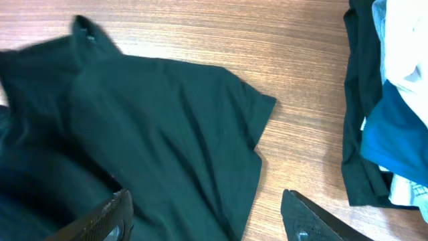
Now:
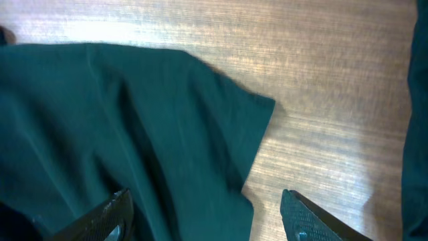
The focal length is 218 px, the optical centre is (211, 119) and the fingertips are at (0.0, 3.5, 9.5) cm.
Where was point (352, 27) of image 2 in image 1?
[316, 56]
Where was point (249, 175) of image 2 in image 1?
[259, 141]
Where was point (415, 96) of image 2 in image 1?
[346, 93]
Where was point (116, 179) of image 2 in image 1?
[173, 145]
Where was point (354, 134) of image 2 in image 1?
[318, 115]
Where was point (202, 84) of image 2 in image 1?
[233, 88]
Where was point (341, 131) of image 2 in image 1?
[310, 114]
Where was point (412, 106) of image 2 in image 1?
[346, 99]
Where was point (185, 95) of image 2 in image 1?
[223, 94]
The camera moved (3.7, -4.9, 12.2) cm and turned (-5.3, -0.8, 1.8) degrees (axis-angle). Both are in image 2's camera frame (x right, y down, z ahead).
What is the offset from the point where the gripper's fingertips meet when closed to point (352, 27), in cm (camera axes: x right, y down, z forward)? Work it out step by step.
Same point in image 1: (316, 56)
Lens distortion: small
With the camera's turn undone = (316, 56) rotated by (5.3, 0.8, -1.8) degrees = (321, 29)
Parallax in x = 321 - 352 = -31 px
Pixels from centre = 321 - 211 = 110 px
Depth = (focal length * move right - pixels from centre * move ahead) / parallax = (218 * 3.7 - 110 * 12.2) / (-31) = (806.6 - 1342) / (-31) = -535.4 / (-31) = 17.3 cm
Right of the camera: about 11.3 cm
Down from the camera: about -7.4 cm
Offset = (right, down, depth) - fingertips = (11.3, -7.4, 17.3) - (0.0, 3.5, 9.5) = (11.3, -10.9, 7.8) cm
Would closing now pinch that exact spot? no
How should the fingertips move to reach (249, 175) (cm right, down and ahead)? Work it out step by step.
Same point in image 1: (259, 141)
Lens distortion: small
With the camera's turn undone = (259, 141) rotated by (5.3, 0.8, -1.8) degrees = (262, 119)
Parallax in y = 119 - 175 = -56 px
Pixels from centre = 119 - 119 = 0 px
Depth = (focal length * move down - pixels from centre * move ahead) / parallax = (218 * (-4.9) - 0 * 12.2) / (-56) = (-1068.2 - 0) / (-56) = -1068.2 / (-56) = 19.1 cm
Right of the camera = (x - centre x) * depth / focal length = (249 - 211) * 19.1 / 218 = 3.3 cm
Down from the camera = (y - centre y) * depth / focal length = (175 - 119) * 19.1 / 218 = 4.9 cm
Offset = (right, down, depth) - fingertips = (3.3, 4.9, 19.1) - (0.0, 3.5, 9.5) = (3.3, 1.4, 9.6) cm
Would closing now pinch that exact spot? no
